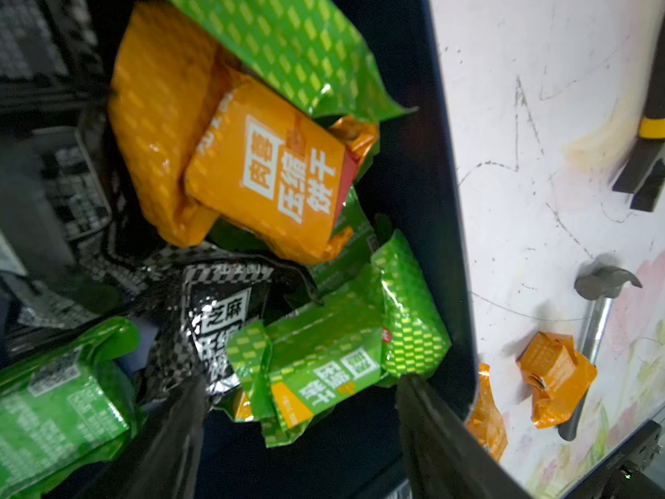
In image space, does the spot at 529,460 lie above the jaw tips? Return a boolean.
false
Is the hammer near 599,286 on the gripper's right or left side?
right
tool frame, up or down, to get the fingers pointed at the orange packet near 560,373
down
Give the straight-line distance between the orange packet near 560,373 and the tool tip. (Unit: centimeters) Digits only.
24.9
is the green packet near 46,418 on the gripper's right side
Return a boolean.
false
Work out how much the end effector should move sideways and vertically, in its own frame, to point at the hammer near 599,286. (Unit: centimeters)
right 22.7; down 5.9
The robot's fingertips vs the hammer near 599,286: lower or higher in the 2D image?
lower
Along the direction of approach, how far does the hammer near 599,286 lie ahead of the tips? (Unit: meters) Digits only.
0.123
